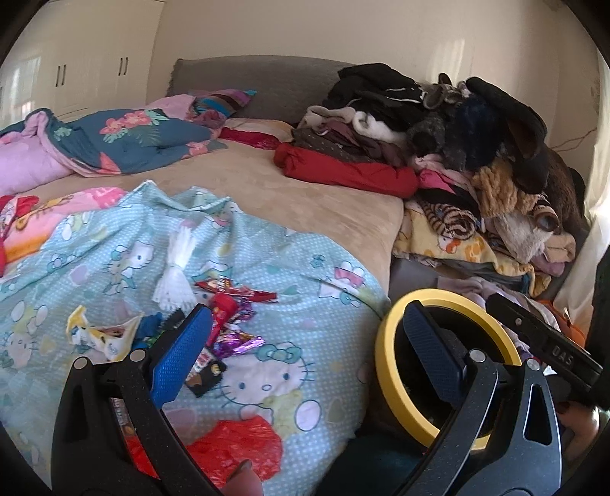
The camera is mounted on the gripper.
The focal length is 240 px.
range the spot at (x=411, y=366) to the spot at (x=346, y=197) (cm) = 53.4
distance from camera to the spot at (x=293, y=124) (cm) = 134.7
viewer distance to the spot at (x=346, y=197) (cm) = 69.4
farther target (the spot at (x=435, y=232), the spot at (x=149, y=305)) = spot at (x=435, y=232)
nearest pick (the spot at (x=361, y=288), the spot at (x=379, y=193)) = spot at (x=361, y=288)
